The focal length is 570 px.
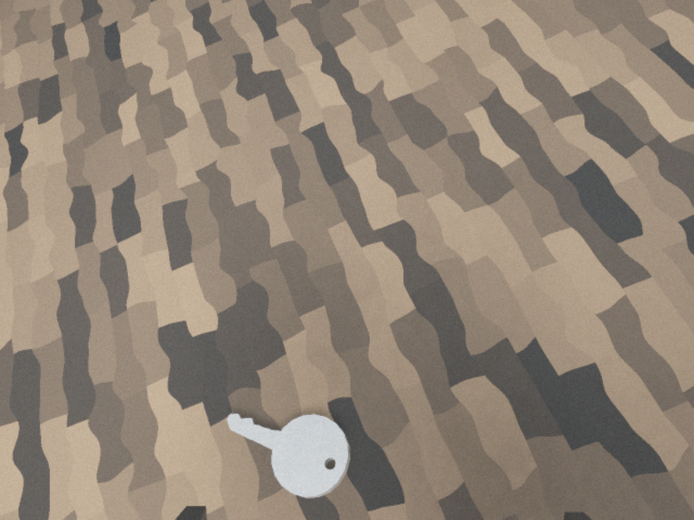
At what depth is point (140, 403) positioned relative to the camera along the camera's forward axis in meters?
0.22

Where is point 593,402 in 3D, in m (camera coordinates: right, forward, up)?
(0.082, 0.188, -0.047)

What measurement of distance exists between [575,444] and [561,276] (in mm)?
61

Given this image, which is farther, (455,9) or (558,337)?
(455,9)

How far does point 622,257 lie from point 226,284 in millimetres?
158

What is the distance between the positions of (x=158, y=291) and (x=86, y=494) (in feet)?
0.27

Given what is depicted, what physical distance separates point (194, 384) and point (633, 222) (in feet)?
0.59

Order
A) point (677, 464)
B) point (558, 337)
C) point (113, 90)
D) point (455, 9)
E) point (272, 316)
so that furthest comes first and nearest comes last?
point (113, 90) → point (455, 9) → point (272, 316) → point (558, 337) → point (677, 464)

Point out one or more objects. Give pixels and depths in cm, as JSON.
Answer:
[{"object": "key", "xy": [301, 452], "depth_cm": 19.7}]

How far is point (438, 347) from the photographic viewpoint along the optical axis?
8.22 inches

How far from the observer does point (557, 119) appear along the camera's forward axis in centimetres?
24.8

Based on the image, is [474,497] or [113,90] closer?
[474,497]

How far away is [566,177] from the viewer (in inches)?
9.16

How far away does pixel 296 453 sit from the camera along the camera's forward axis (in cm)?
19.7

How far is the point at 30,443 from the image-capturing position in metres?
0.22

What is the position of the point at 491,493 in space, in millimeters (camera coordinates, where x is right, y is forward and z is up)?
(46, 181, -75)

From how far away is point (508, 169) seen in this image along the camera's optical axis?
24.0 centimetres

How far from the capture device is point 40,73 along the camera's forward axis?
0.34m
